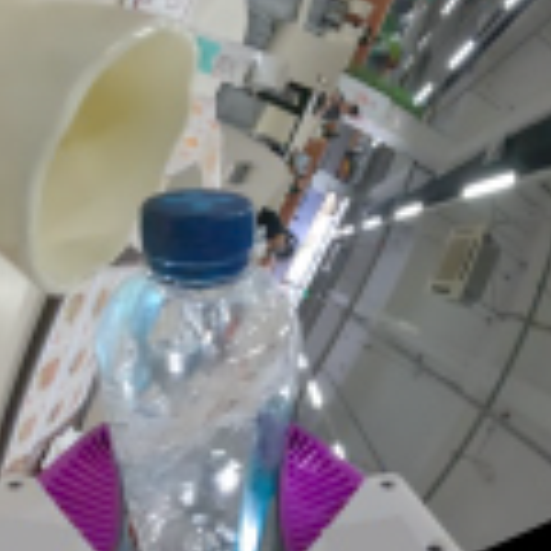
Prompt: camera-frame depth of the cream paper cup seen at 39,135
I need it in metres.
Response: 0.07

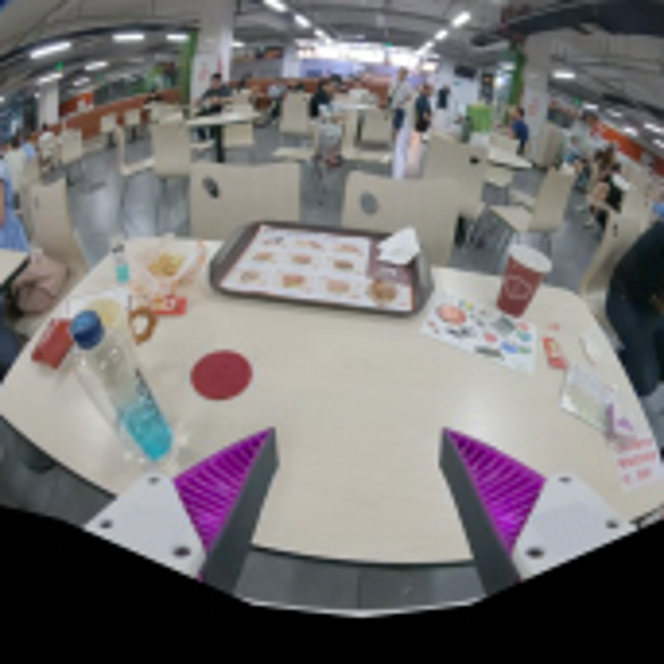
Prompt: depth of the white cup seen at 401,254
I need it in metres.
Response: 0.70

